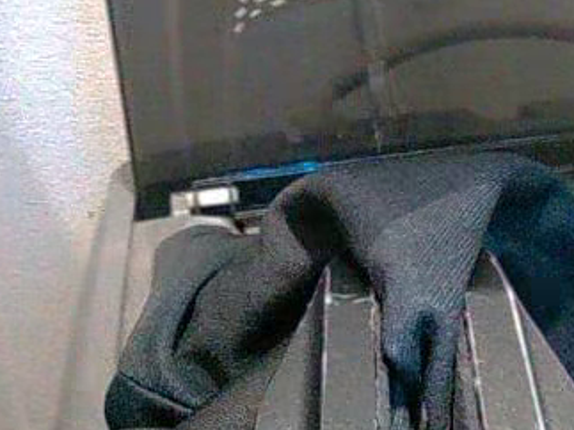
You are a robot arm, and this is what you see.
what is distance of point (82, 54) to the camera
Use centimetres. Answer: 59.6 cm
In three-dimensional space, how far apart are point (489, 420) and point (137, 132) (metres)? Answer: 0.406 m
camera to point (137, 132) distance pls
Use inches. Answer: 17.8 in
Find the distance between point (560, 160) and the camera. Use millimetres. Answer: 482 mm
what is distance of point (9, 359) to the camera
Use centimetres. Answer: 60.7 cm
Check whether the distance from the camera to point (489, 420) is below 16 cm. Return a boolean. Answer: true
